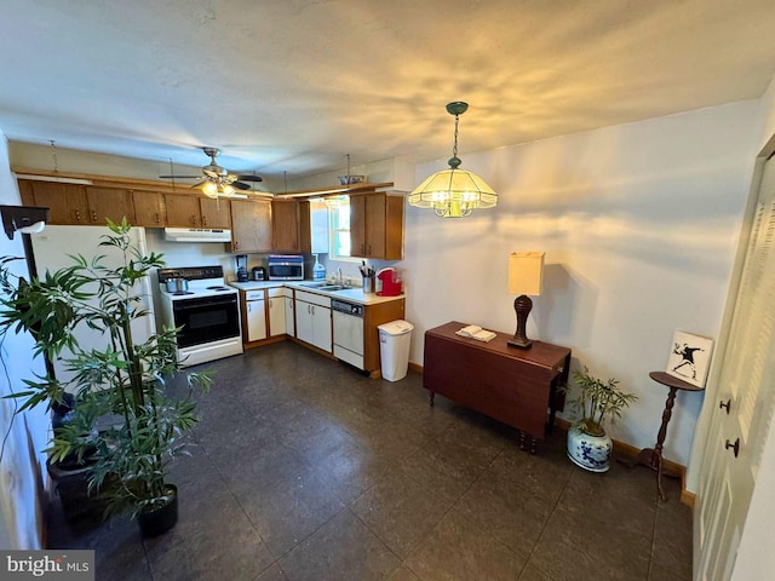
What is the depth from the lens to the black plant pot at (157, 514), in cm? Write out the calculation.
Edge pixels: (177, 494), (141, 534)
True size parallel to the image plane ≈ 29.5 cm
Size in the image = √((177 − 141)² + (534 − 494)²) = 54 px
Focal length ≈ 310 px
Depth = focal length × true size ÷ size in the image = 310 × 29.5 ÷ 54 = 169.4 cm
